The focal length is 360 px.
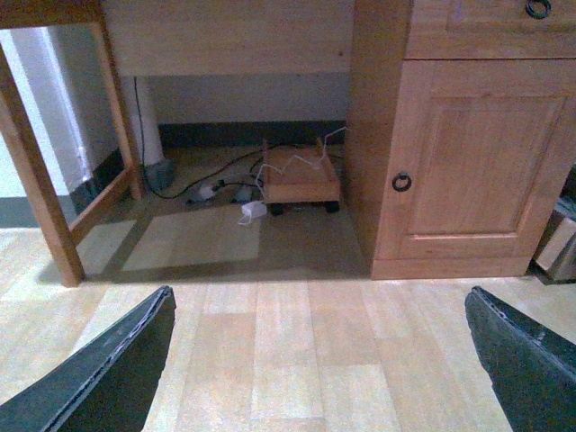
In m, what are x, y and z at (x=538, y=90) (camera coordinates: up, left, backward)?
(0.260, -0.500, -0.709)

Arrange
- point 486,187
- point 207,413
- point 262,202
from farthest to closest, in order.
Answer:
1. point 262,202
2. point 486,187
3. point 207,413

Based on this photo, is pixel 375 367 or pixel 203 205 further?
pixel 203 205

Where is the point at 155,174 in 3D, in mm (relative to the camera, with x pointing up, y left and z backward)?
(175, 503, -1353)

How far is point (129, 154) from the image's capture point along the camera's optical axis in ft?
3.977

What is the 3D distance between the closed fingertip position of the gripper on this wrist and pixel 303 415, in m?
0.619

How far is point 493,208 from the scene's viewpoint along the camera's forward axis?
86.1 centimetres

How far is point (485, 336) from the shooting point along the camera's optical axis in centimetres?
9.1

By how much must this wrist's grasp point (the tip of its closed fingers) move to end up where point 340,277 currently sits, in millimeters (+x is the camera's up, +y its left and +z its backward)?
(-128, -130, -843)

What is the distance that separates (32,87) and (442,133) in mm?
1017

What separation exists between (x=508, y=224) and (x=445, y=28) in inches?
20.00

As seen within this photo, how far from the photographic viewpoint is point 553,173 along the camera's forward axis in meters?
0.809

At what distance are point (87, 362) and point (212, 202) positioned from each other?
1242 millimetres

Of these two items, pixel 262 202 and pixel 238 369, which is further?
pixel 262 202

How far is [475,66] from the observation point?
681mm

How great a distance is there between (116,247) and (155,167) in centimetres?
39.9

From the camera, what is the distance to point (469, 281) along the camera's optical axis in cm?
91.8

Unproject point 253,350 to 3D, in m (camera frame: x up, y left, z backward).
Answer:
(-0.273, 0.073, -0.750)

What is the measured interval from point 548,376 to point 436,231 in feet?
2.860

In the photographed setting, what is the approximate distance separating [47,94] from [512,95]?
114.2 centimetres

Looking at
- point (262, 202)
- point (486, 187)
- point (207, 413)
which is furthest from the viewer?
point (262, 202)

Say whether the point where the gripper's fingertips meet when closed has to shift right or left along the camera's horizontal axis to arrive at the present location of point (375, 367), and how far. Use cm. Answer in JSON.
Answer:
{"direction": "right", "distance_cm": 16.6}

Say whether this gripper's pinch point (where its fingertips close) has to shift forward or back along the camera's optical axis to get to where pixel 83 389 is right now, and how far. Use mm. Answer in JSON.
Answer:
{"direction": "back", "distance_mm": 36}

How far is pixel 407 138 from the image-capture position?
2.476 ft

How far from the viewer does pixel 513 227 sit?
2.921 feet

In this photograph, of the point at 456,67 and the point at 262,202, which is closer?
the point at 456,67

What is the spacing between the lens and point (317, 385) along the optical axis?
0.679m
